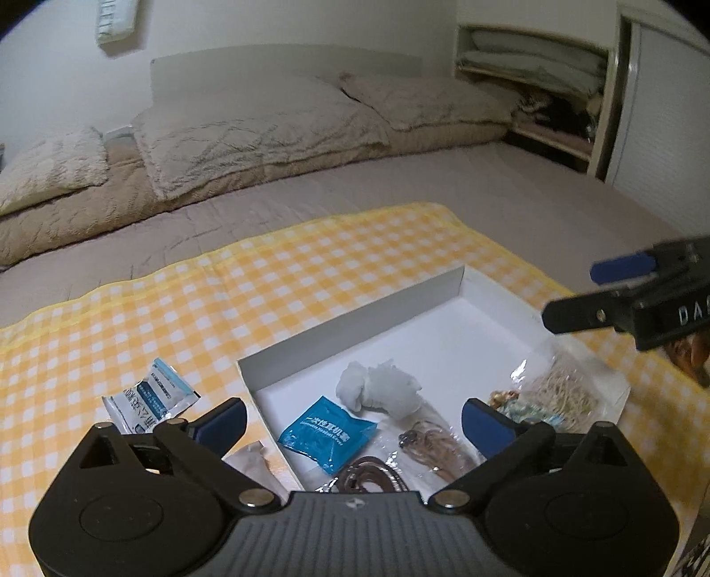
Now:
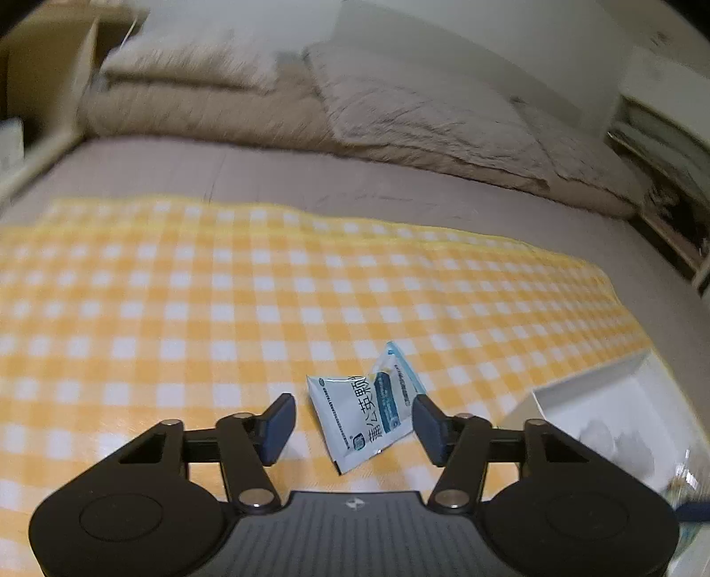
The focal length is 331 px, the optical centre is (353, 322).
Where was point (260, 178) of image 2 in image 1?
[104, 262]
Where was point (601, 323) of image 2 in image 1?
[424, 258]
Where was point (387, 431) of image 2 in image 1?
[156, 418]
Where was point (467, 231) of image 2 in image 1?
[268, 232]
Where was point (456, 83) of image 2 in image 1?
[269, 91]
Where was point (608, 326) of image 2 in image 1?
[434, 257]
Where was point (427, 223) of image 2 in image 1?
[228, 243]
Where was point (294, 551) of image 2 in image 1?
on the gripper
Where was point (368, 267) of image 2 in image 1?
[166, 305]
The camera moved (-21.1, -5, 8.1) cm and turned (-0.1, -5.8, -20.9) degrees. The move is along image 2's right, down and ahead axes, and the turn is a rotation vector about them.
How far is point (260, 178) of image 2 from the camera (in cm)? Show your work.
Match in image 1: (104, 262)
Lens distortion: too large to triangulate
Estimated depth ≈ 44.4 cm
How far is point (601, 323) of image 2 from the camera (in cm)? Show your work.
Match in image 1: (424, 258)
Lens distortion: too large to triangulate
Estimated depth ≈ 43.0 cm
